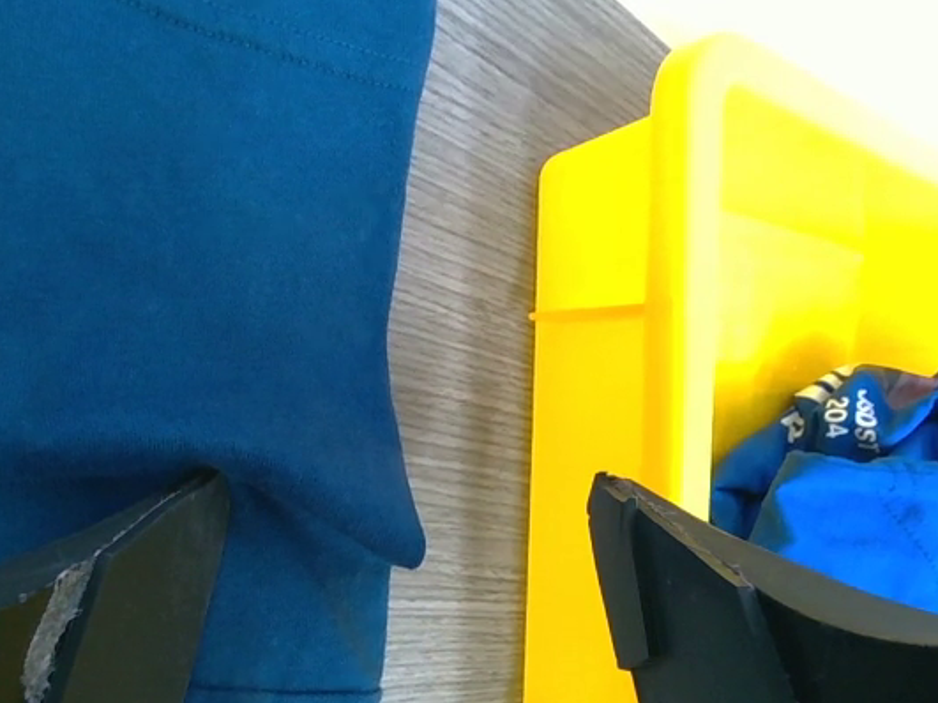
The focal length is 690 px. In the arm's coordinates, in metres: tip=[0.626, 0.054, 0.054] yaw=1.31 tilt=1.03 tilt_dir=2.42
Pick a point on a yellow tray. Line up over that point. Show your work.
Yellow tray: pixel (751, 241)
Spot straight below the gripper: (358, 485)
Offset right in the image ≈ 0.183 m
Offset up in the image ≈ 0.087 m
Image right, in the arm's axes = (cos(yaw), sin(yaw)) = (cos(1.31), sin(1.31)) = (0.258, 0.966)
Image up, in the arm's axes = (-sin(yaw), cos(yaw)) = (-0.966, 0.258)
Move = offset right × image right + offset up × image up = 0.183 × (0.258, 0.966) + 0.087 × (-0.966, 0.258) = (-0.037, 0.199) m
Target = tip + move = (0.626, 0.054) + (-0.037, 0.199) = (0.589, 0.253) m
Distance to move = √((-0.037)² + 0.199²) = 0.202 m
Lined up to begin with (within 0.02 m)? 0.202 ≥ 0.02, so no
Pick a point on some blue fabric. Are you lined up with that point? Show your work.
Blue fabric: pixel (126, 196)
Spot straight below the gripper: (358, 485)
Offset right in the image ≈ -0.052 m
Offset up in the image ≈ 0.060 m
Image right, in the arm's axes = (cos(yaw), sin(yaw)) = (cos(1.31), sin(1.31)) = (0.258, 0.966)
Image up, in the arm's axes = (-sin(yaw), cos(yaw)) = (-0.966, 0.258)
Move = offset right × image right + offset up × image up = -0.052 × (0.258, 0.966) + 0.060 × (-0.966, 0.258) = (-0.071, -0.035) m
Target = tip + move = (0.626, 0.054) + (-0.071, -0.035) = (0.555, 0.019) m
Distance to move = √((-0.071)² + (-0.035)²) = 0.079 m
Lined up (within 0.02 m)? 0.079 ≥ 0.02, so no
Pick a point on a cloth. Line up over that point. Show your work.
Cloth: pixel (857, 488)
Spot straight below the gripper: (358, 485)
Offset right in the image ≈ 0.163 m
Offset up in the image ≈ -0.006 m
Image right, in the arm's axes = (cos(yaw), sin(yaw)) = (cos(1.31), sin(1.31)) = (0.258, 0.966)
Image up, in the arm's axes = (-sin(yaw), cos(yaw)) = (-0.966, 0.258)
Move = offset right × image right + offset up × image up = 0.163 × (0.258, 0.966) + (-0.006) × (-0.966, 0.258) = (0.048, 0.156) m
Target = tip + move = (0.626, 0.054) + (0.048, 0.156) = (0.674, 0.210) m
Distance to move = √(0.048² + 0.156²) = 0.163 m
Lined up to begin with (within 0.02 m)? 0.163 ≥ 0.02, so no
